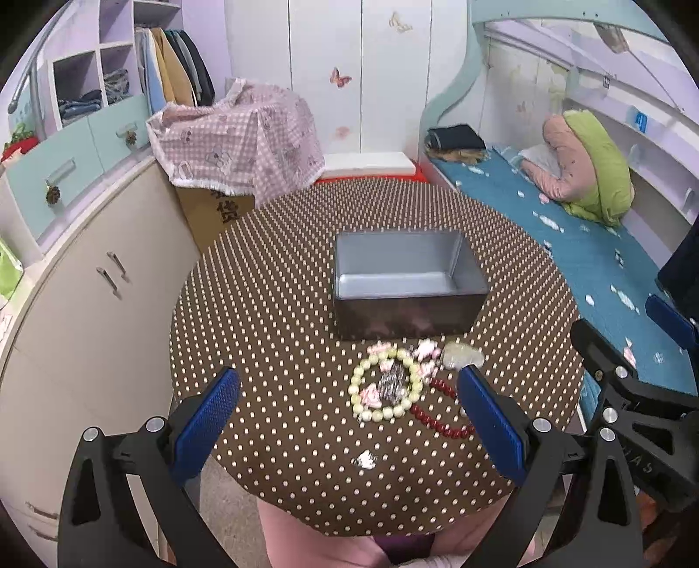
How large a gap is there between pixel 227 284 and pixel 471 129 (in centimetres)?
161.6

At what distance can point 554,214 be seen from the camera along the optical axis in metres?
1.004

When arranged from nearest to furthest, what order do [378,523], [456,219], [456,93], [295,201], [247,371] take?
[378,523]
[247,371]
[456,219]
[295,201]
[456,93]

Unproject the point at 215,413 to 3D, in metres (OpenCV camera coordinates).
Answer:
(-0.049, 0.043, 0.082)

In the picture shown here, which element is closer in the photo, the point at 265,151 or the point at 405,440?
the point at 405,440

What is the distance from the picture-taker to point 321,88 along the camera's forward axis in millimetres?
1231

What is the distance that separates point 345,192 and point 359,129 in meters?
1.256

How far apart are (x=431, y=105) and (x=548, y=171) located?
79.5 centimetres

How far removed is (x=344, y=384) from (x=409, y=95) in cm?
168.5

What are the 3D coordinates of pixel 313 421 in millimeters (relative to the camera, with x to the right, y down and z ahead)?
(-33, 114, 219)

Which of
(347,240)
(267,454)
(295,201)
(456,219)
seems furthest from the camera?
(295,201)

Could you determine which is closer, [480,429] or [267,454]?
[480,429]

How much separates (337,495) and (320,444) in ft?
0.160

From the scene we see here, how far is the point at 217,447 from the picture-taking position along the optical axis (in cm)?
19.8

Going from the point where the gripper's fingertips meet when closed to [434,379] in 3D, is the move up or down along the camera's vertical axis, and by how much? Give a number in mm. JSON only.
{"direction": "down", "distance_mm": 47}

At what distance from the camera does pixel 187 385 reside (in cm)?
23.9

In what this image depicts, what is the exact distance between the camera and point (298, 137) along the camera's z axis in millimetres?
1103

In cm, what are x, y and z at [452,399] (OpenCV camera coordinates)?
(9.5, 10.0, 22.7)

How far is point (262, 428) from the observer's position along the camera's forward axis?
0.701 feet

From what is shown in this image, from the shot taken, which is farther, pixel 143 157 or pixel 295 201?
pixel 143 157

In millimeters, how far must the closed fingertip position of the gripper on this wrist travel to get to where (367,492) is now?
134

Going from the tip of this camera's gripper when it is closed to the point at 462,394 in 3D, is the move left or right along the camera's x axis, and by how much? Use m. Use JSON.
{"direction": "right", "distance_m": 0.048}

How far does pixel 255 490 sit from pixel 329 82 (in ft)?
5.667

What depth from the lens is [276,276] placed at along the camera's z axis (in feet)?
1.132

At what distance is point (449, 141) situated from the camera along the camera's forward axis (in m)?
1.280

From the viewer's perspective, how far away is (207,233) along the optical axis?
1.083m

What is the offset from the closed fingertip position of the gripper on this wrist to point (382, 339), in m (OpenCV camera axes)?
(0.033, 0.014, 0.145)
